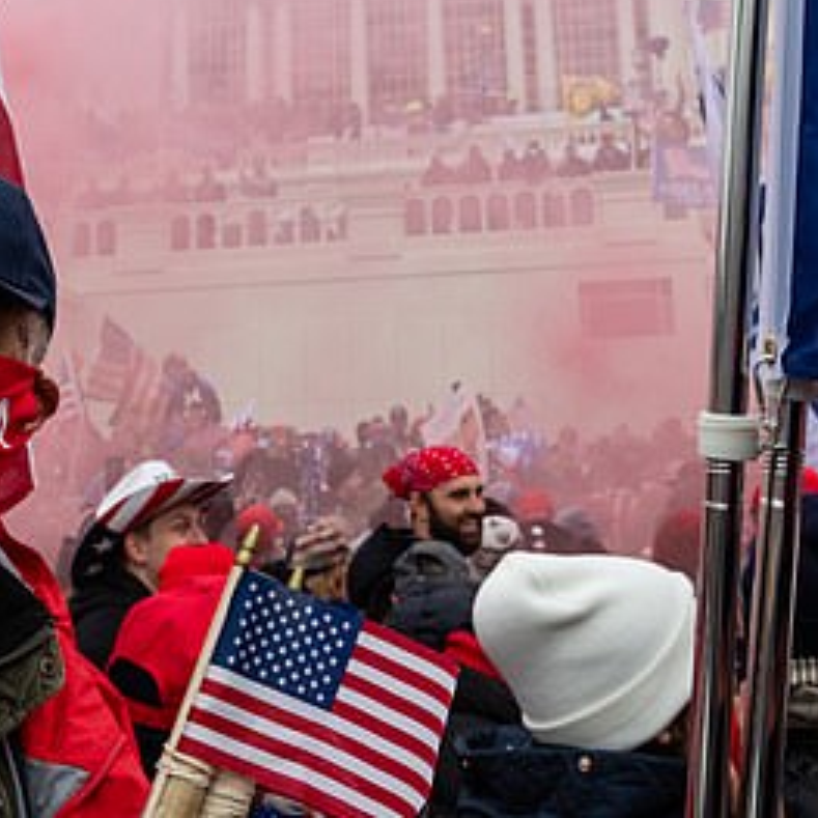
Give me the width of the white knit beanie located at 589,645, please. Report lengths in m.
0.22 m
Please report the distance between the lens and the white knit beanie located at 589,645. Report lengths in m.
1.97 m
